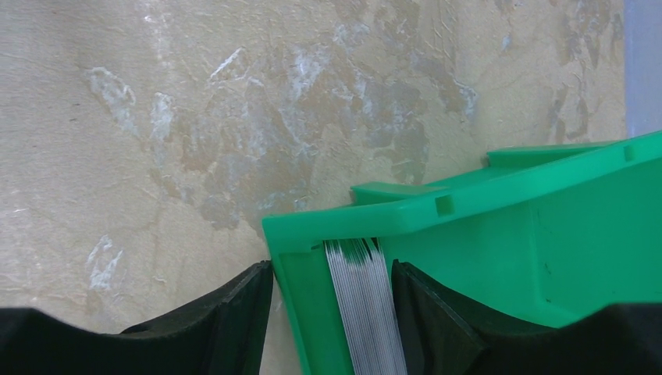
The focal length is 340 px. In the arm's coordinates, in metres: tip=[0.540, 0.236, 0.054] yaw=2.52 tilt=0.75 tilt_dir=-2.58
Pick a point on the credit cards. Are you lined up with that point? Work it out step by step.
Credit cards: at (365, 313)
Going straight down, the gripper lands at: (331, 274)
Gap right in the picture: about 0.007 m
Gap up in the picture: about -0.011 m
Picture right, in the arm's axes = (cos(yaw), sin(yaw)) = (cos(2.52), sin(2.52)) = (-0.813, 0.582)
Picture up, in the arm's axes = (-sin(yaw), cos(yaw)) = (-0.582, -0.813)
Move = gap right * picture right + gap up * picture up = 0.007 * (-0.813, 0.582) + (-0.011) * (-0.582, -0.813) = (0.001, 0.013) m
New position = tip + move = (0.540, 0.236) + (0.001, 0.013) = (0.541, 0.249) m
Distance to move = sqrt(0.001^2 + 0.013^2) = 0.013 m
Lined up (within 0.02 m)? 0.013 < 0.02, so yes
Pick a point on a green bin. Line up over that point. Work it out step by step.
Green bin: at (546, 235)
Going straight down, the gripper lands at: (331, 274)
Gap right in the picture: about 0.150 m
Gap up in the picture: about 0.004 m
Picture right, in the arm's axes = (cos(yaw), sin(yaw)) = (cos(2.52), sin(2.52)) = (-0.813, 0.582)
Picture up, in the arm's axes = (-sin(yaw), cos(yaw)) = (-0.582, -0.813)
Move = gap right * picture right + gap up * picture up = 0.150 * (-0.813, 0.582) + 0.004 * (-0.582, -0.813) = (-0.124, 0.084) m
New position = tip + move = (0.540, 0.236) + (-0.124, 0.084) = (0.416, 0.320) m
Distance to move = sqrt((-0.124)^2 + 0.084^2) = 0.150 m
Lined up before the move (within 0.02 m)? 0.150 >= 0.02, so no
